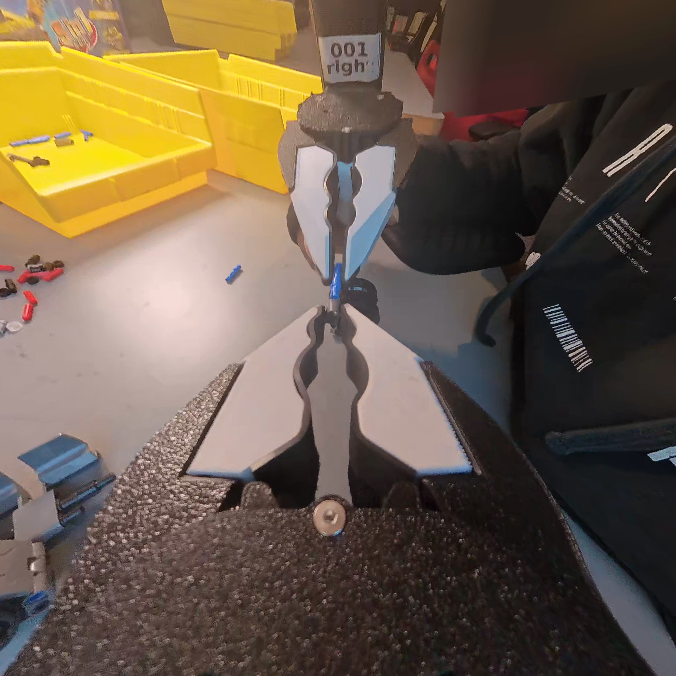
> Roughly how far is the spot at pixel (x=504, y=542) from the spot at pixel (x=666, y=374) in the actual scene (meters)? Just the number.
0.164
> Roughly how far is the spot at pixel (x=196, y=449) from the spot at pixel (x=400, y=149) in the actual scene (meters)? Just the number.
0.201
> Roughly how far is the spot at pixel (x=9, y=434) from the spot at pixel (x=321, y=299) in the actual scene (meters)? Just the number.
0.232
